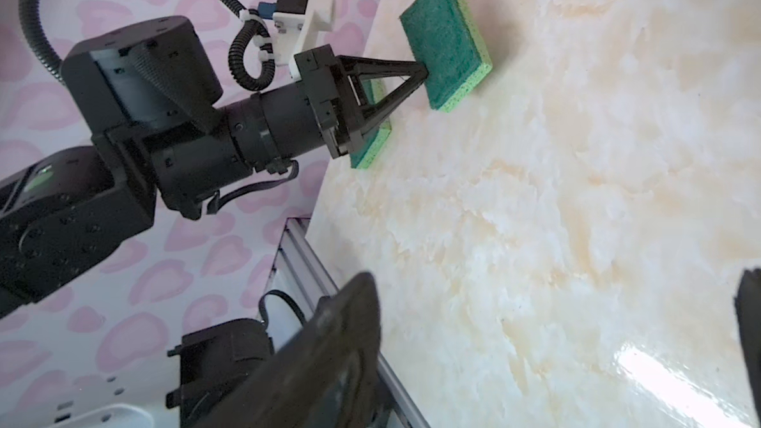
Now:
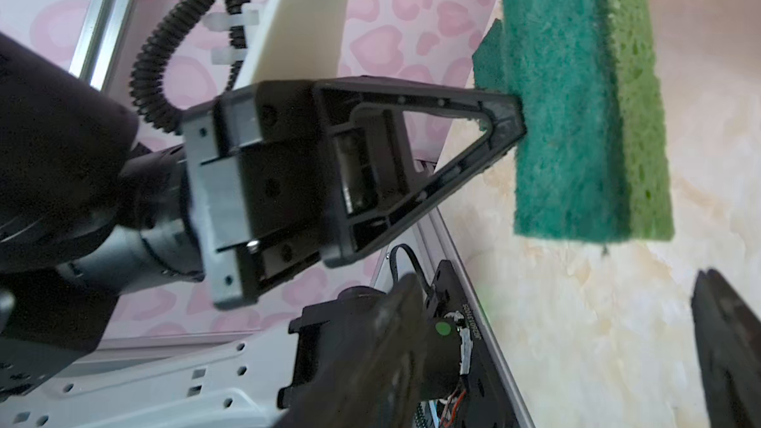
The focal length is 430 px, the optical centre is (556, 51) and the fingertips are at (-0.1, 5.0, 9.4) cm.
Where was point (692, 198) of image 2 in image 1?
[507, 171]
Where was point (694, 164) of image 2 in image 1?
[508, 146]
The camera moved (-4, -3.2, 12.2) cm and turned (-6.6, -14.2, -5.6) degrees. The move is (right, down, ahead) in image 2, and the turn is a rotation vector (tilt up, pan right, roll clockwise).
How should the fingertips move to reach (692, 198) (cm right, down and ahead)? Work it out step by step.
Match in image 1: (507, 171)
Lens distortion: small
Corrected for the turn = (507, 171) rotated by (6.6, 14.2, 5.6) degrees = (605, 119)
Disparity in x = 605 − 692 = -87 px
Pixels from centre = 605 − 556 = 49 px
Depth = (focal length × move right − pixels from centre × move ahead) ÷ disparity = (430 × (-4) − 49 × 12.2) ÷ (-87) = (-1720 − 597.8) ÷ (-87) = -2317.8 ÷ (-87) = 26.6 cm
Right of the camera ≈ 8.5 cm
Down from the camera ≈ 8.6 cm
From the fingertips = (right, down, depth) − fingertips = (8.5, 8.6, 26.6) − (-0.1, 5.0, 9.4) = (8.6, 3.6, 17.2) cm
If I closed now, would that point be between the fingertips? no
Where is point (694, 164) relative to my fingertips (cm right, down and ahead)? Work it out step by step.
Match in image 1: (508, 146)
Lens distortion: small
Corrected for the turn = (508, 146) rotated by (6.6, 14.2, 5.6) degrees = (608, 95)
Disparity in x = 608 − 694 = -86 px
Pixels from centre = 608 − 556 = 52 px
Depth = (focal length × move right − pixels from centre × move ahead) ÷ disparity = (430 × (-4) − 52 × 12.2) ÷ (-86) = (-1720 − 634.4) ÷ (-86) = -2354.4 ÷ (-86) = 27.4 cm
Right of the camera ≈ 8.8 cm
Down from the camera ≈ 6.7 cm
From the fingertips = (right, down, depth) − fingertips = (8.8, 6.7, 27.4) − (-0.1, 5.0, 9.4) = (8.9, 1.7, 18.0) cm
If I closed now, would that point be between the fingertips? no
